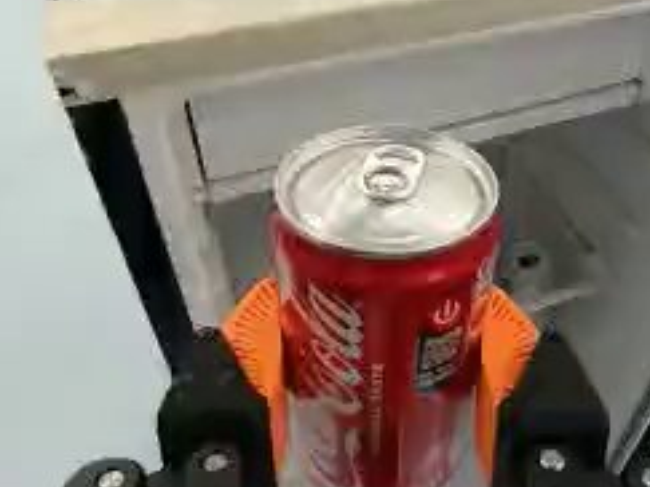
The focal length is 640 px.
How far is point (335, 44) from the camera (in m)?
0.278
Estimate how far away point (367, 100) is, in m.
0.377
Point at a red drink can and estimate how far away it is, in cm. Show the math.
Location: (383, 226)
Edges: (282, 318), (480, 318)
Size in pixels = 480 - 282 = 198 px
Physical size ≈ 5.1 cm
Depth = focal length * physical size / size in pixels = 640 * 5.1 / 198 = 16.5 cm
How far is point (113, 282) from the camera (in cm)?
115.7
